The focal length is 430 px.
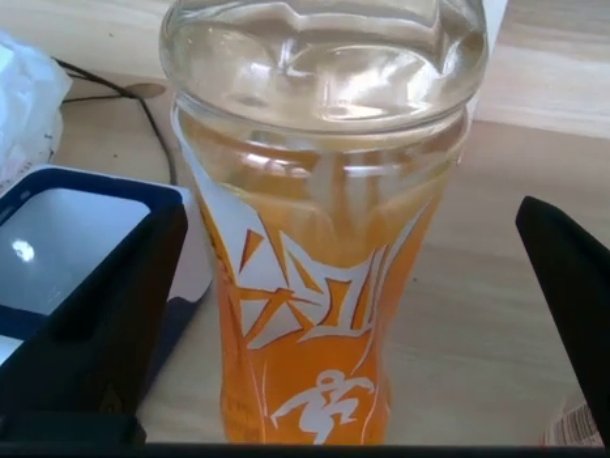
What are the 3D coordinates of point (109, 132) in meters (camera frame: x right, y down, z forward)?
(-0.187, -0.091, 0.417)

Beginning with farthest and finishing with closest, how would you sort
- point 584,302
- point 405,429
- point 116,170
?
1. point 116,170
2. point 405,429
3. point 584,302

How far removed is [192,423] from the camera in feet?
0.656

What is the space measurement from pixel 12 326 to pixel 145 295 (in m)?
0.109

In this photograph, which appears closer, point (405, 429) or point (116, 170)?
point (405, 429)

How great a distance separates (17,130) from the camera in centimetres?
30.4

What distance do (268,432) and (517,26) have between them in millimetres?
412

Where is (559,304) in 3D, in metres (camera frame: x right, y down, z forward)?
(0.062, 0.018, 0.102)

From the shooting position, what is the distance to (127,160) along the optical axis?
38.0cm

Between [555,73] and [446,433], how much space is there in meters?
0.361

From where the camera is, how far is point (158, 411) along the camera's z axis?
204 mm

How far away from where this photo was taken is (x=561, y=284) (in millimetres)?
101

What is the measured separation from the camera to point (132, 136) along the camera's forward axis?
0.410 metres

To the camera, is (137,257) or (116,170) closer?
(137,257)

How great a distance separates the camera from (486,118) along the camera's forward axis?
44.5 cm

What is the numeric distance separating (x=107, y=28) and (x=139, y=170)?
24.0cm

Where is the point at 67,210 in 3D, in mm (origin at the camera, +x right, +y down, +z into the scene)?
(-118, -9, 219)

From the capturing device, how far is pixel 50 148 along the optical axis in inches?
13.31

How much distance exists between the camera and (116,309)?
0.276ft

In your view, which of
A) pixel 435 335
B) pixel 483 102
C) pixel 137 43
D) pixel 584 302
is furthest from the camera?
pixel 137 43

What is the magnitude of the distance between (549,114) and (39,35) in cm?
58.3

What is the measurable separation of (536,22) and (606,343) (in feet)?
1.285

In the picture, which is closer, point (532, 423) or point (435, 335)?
point (532, 423)
